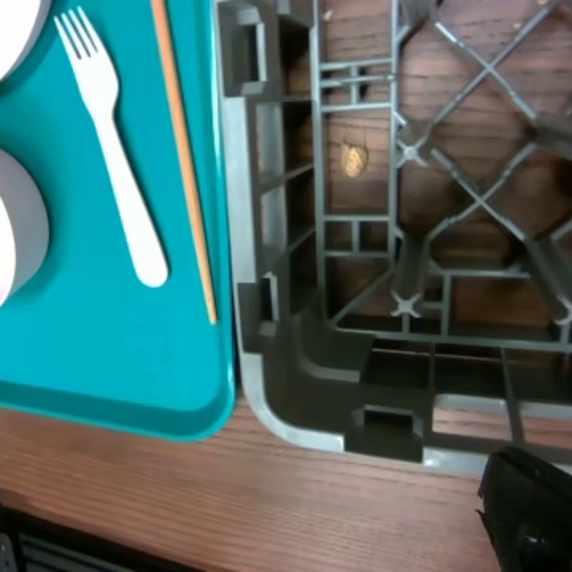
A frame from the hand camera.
If a tape measure were stretched from the wooden chopstick at (x=204, y=272) to the white fork at (x=83, y=46), which way would it unroll in the image, left or right?
(A) left (B) right
(A)
Someone directly behind the camera, looking where it looks, wants to face the white fork at (x=83, y=46). Should they turn left or right?
(A) right (B) left
(B)
Starting from the centre of the picture, which direction leads away from the smooth teal plastic tray at (x=102, y=351), right or left?
(A) left (B) right
(B)
A curtain is lowered over the photo from its top edge. Which of the wooden chopstick at (x=204, y=272) or the white fork at (x=83, y=46) gets covered first?
(A) the wooden chopstick (B) the white fork
(B)
